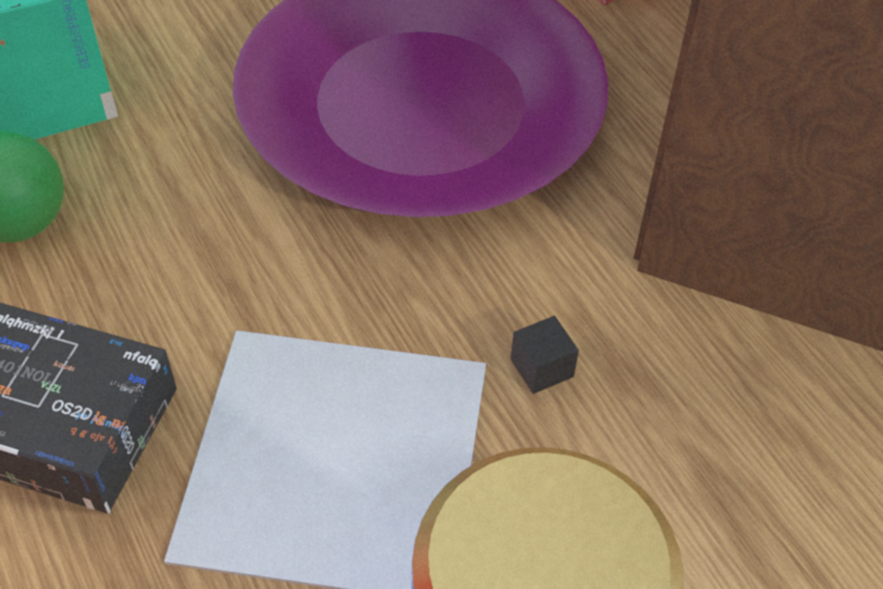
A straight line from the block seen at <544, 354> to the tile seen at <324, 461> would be 9.1 centimeters long.
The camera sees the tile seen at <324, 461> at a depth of 43.8 centimeters.
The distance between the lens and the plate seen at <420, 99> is 55.3 centimeters.
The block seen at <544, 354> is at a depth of 44.9 centimeters.
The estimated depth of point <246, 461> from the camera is 43.7 centimeters.
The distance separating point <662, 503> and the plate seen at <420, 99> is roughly 22.4 centimeters.
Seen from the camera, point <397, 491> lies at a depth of 43.1 centimeters.
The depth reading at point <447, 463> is 43.8 centimeters.
